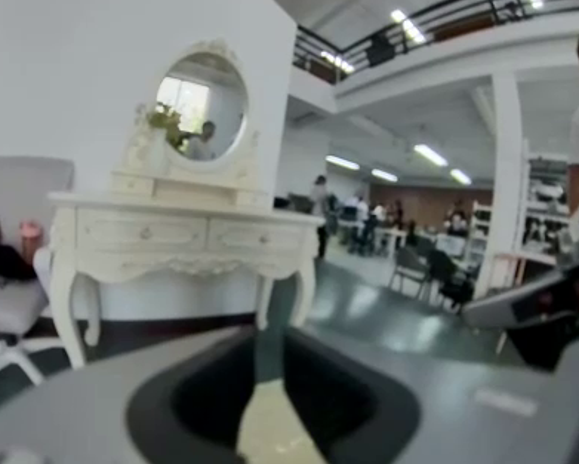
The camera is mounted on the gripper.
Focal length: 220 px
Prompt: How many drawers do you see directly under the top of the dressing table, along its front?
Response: There are two drawers along its front.

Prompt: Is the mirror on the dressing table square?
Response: No, it's rounded.

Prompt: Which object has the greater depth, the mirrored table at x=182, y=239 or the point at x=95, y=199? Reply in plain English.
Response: Depth comparison of the mirrored table at x=182, y=239 and the point at x=95, y=199: the farther is the mirrored table at x=182, y=239.

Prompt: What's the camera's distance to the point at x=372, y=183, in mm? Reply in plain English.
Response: The picture puts the point at x=372, y=183 at a depth of 6318 mm.

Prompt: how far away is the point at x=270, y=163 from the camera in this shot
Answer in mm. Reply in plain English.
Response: The point at x=270, y=163 lies at roughly 1205 mm from the camera.

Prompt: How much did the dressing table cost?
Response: I can't tell from a photo.

